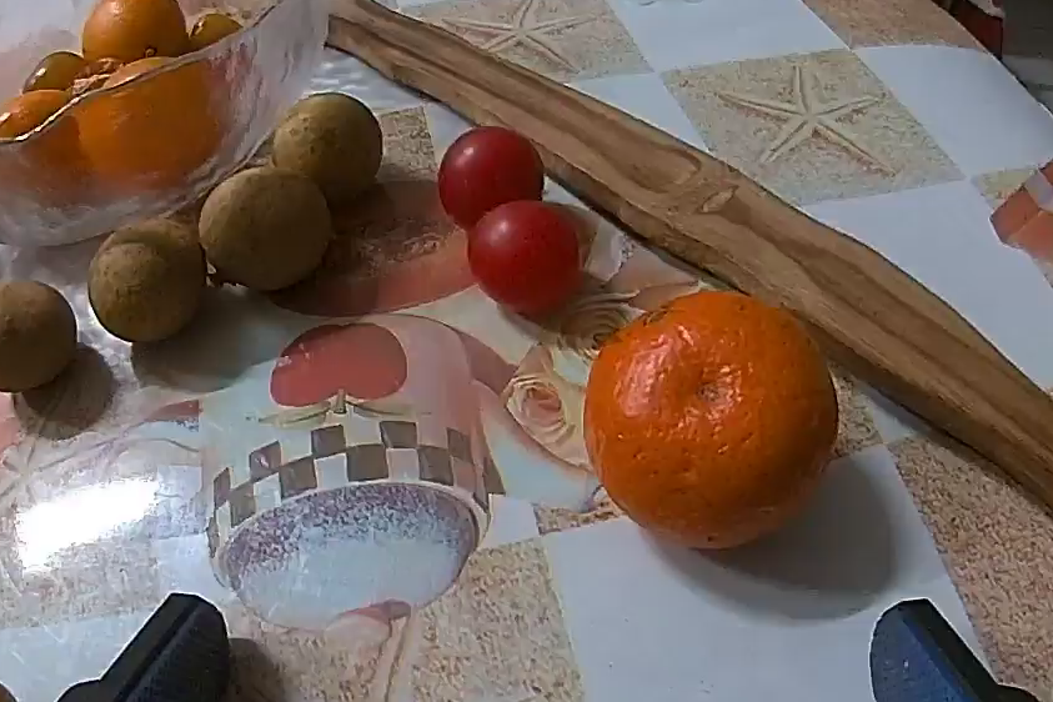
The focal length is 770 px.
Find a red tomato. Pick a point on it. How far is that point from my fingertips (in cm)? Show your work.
Where the fingertips would meet: pixel (545, 581), depth ~ 13.1 cm
Red tomato: pixel (492, 168), depth ~ 14.9 cm
Forward = object depth - fingertip depth = 14.9 - 13.1 = 1.8 cm
Right of the fingertips ~ -1.0 cm
Down from the fingertips ~ -7.7 cm
Distance = sqrt(forward**2 + right**2 + down**2) = sqrt(1.8**2 + (-1.0)**2 + (-7.7)**2) = 8.0 cm
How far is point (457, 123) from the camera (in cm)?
19.0
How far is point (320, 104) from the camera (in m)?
0.155
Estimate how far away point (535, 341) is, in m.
0.147
